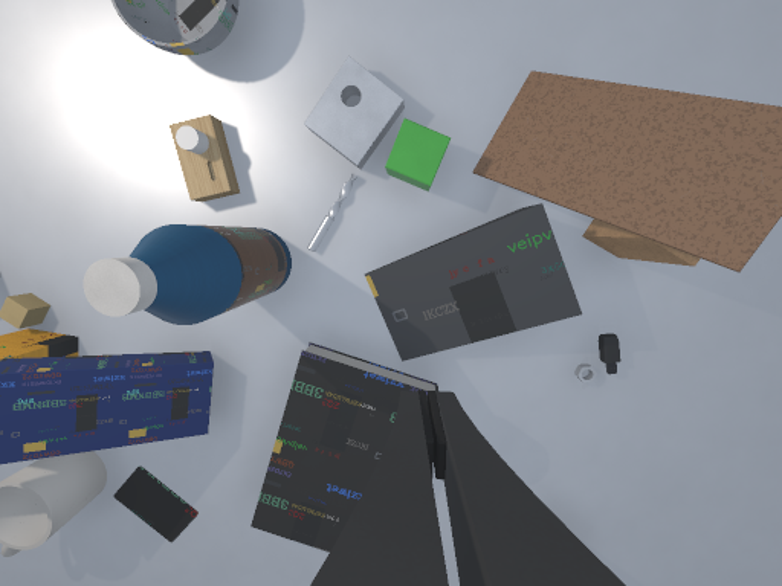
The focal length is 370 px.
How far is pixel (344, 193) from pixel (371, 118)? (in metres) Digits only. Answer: 0.070
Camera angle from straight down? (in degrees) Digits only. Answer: 9
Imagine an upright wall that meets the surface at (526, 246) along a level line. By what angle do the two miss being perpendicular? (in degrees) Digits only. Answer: 19
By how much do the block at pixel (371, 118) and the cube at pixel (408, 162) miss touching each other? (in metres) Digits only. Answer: 0.013
